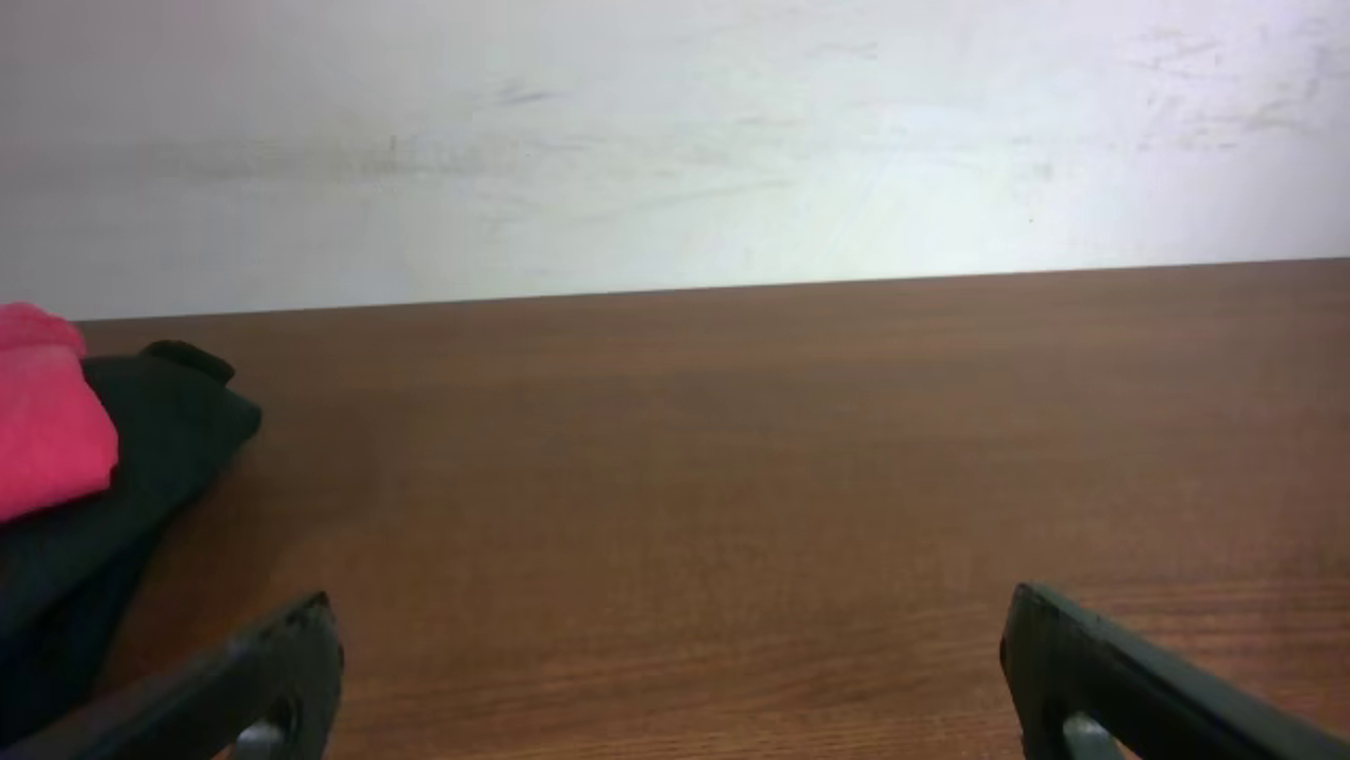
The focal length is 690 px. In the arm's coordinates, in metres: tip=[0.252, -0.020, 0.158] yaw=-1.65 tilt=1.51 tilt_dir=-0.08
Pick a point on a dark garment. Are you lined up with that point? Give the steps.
Dark garment: at (76, 549)
Where the gripper would land if it went straight down: below the image
Gap right in the image ≈ -0.230 m
Gap up in the image ≈ 0.126 m
Image right, in the arm's axes = (cos(yaw), sin(yaw)) = (cos(-1.65), sin(-1.65)) = (-0.079, -0.997)
Image up, in the arm's axes = (-sin(yaw), cos(yaw)) = (0.997, -0.079)
Move = gap right · image right + gap up · image up = -0.230 · (-0.079, -0.997) + 0.126 · (0.997, -0.079) = (0.144, 0.219) m
Target = tip + move = (0.252, -0.020) + (0.144, 0.219) = (0.396, 0.199) m
Distance to move = √(0.144² + 0.219²) = 0.262 m
Lined up (within 0.02 m)? 0.262 ≥ 0.02, so no
